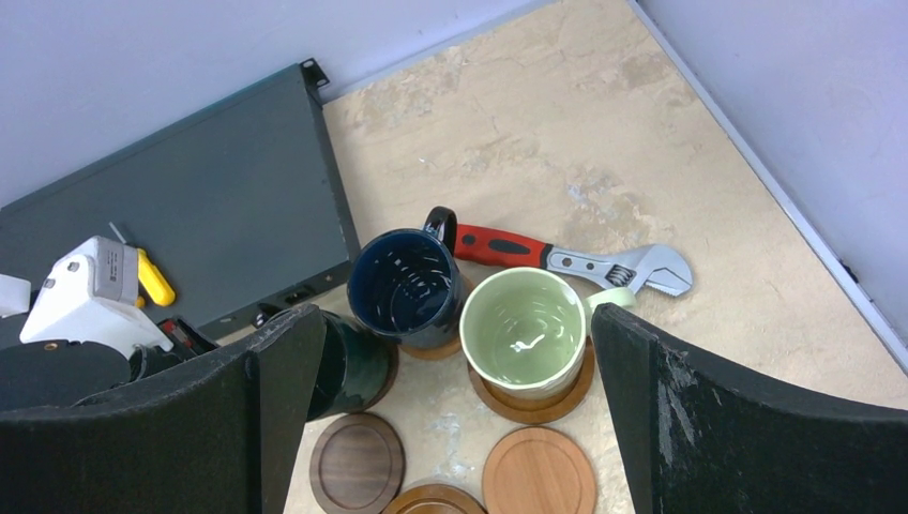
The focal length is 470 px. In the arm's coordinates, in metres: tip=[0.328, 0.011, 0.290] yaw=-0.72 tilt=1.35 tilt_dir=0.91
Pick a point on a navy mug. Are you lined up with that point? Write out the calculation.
Navy mug: pixel (405, 284)
Where the gripper would land if it went straight down: (549, 418)
Error right in the image: about -0.123 m
Error up in the image: about 0.122 m
Image right, in the arm's axes = (cos(yaw), sin(yaw)) = (cos(-0.72), sin(-0.72)) = (0.752, -0.659)
Image up, in the arm's axes = (-sin(yaw), cos(yaw)) = (0.659, 0.752)
Move = error right * image right + error up * image up = -0.123 * (0.752, -0.659) + 0.122 * (0.659, 0.752) = (-0.012, 0.173) m
Goal = tip + move = (0.328, 0.011) + (-0.012, 0.173) = (0.316, 0.184) m
Length of the move = sqrt((-0.012)^2 + 0.173^2) = 0.173 m
Lined up (within 0.02 m)? 0.173 >= 0.02, so no
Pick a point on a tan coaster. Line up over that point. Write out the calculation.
Tan coaster: pixel (525, 411)
Where the gripper would land if it went straight down: (549, 418)
Error right in the image: about -0.019 m
Error up in the image: about 0.006 m
Image right, in the arm's axes = (cos(yaw), sin(yaw)) = (cos(-0.72), sin(-0.72)) = (0.752, -0.659)
Image up, in the arm's axes = (-sin(yaw), cos(yaw)) = (0.659, 0.752)
Move = error right * image right + error up * image up = -0.019 * (0.752, -0.659) + 0.006 * (0.659, 0.752) = (-0.010, 0.017) m
Goal = tip + move = (0.328, 0.011) + (-0.010, 0.017) = (0.318, 0.028) m
Length of the move = sqrt((-0.010)^2 + 0.017^2) = 0.01972 m
Lined up to begin with (within 0.02 m)? 0.01972 < 0.02, so yes
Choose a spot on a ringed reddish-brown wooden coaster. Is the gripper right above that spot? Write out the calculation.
Ringed reddish-brown wooden coaster: pixel (358, 454)
Where the gripper would land if it went straight down: (549, 418)
Error right in the image: about -0.170 m
Error up in the image: about -0.025 m
Image right, in the arm's axes = (cos(yaw), sin(yaw)) = (cos(-0.72), sin(-0.72)) = (0.752, -0.659)
Image up, in the arm's axes = (-sin(yaw), cos(yaw)) = (0.659, 0.752)
Move = error right * image right + error up * image up = -0.170 * (0.752, -0.659) + (-0.025) * (0.659, 0.752) = (-0.144, 0.093) m
Goal = tip + move = (0.328, 0.011) + (-0.144, 0.093) = (0.184, 0.104) m
Length of the move = sqrt((-0.144)^2 + 0.093^2) = 0.171 m
Lined up (within 0.02 m)? 0.171 >= 0.02, so no
